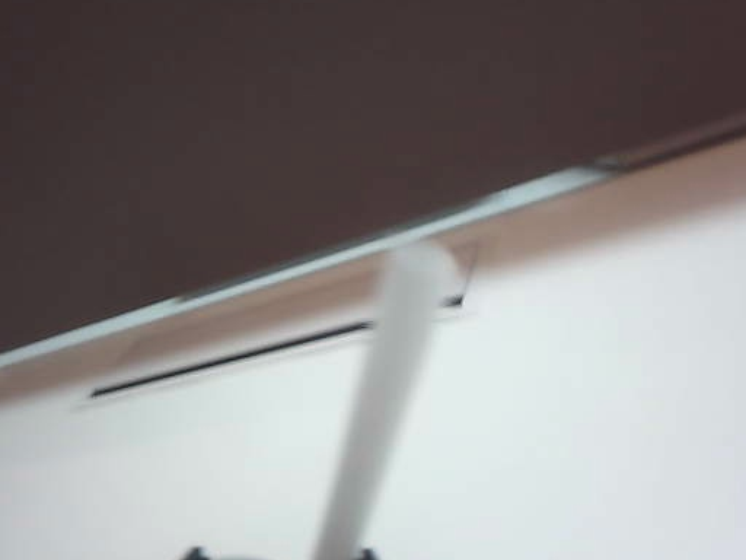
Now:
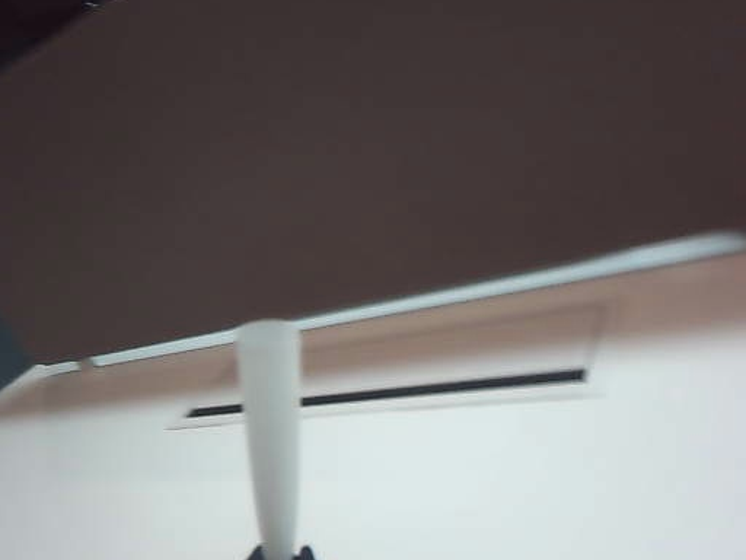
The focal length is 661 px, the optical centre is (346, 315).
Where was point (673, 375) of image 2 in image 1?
[536, 291]
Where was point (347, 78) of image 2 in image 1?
[218, 42]
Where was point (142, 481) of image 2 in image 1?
[45, 462]
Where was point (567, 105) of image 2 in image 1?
[426, 56]
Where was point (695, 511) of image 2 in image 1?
[552, 394]
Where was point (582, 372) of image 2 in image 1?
[459, 302]
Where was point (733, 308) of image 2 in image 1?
[586, 230]
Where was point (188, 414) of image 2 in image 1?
[92, 395]
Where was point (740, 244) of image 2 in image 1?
[593, 178]
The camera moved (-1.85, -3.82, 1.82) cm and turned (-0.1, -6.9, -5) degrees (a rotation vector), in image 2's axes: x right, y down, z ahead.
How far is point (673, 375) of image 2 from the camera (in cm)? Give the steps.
In image 1: (536, 291)
Lens distortion: small
Corrected for the turn = (536, 291) rotated by (0.1, 6.9, 5) degrees = (627, 310)
Shift in y = 310 - 375 = -65 px
Pixels from centre = 310 - 315 = -5 px
Depth = (focal length · move down - pixels from centre · move ahead) / shift = (661 · (-3.82) - (-5) · 1.82) / (-65) = (-2525.02 - (-9.1)) / (-65) = -2515.92 / (-65) = 38.7 cm
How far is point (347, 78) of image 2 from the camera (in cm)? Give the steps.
In image 1: (218, 42)
Lens distortion: small
Corrected for the turn = (218, 42) rotated by (0.1, 6.9, 5) degrees = (323, 38)
Shift in y = 38 - 78 = -40 px
Pixels from centre = 38 - 315 = -277 px
Depth = (focal length · move down - pixels from centre · move ahead) / shift = (661 · (-3.82) - (-277) · 1.82) / (-40) = (-2525.02 - (-504.14)) / (-40) = -2020.88 / (-40) = 50.5 cm
